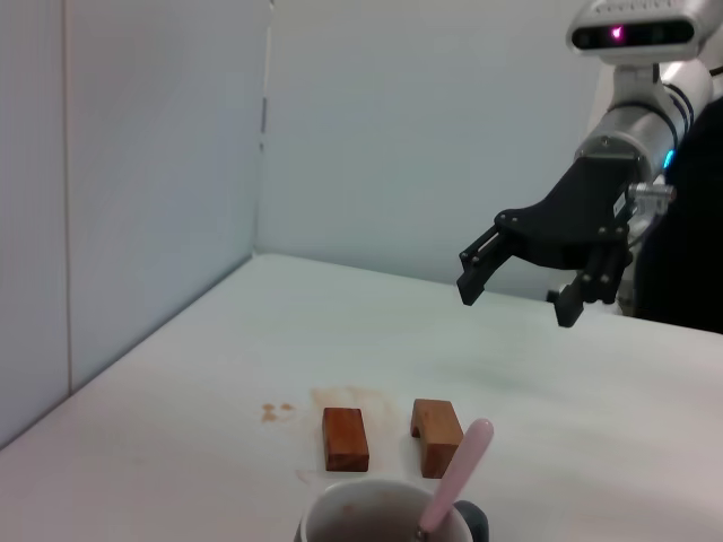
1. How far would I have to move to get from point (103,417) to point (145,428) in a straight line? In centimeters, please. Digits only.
3.6
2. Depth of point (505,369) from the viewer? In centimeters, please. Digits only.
67.3
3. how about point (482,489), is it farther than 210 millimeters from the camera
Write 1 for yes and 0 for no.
1
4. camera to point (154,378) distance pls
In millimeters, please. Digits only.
588
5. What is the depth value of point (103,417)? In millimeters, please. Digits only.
528
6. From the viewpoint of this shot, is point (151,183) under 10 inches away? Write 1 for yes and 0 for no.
0
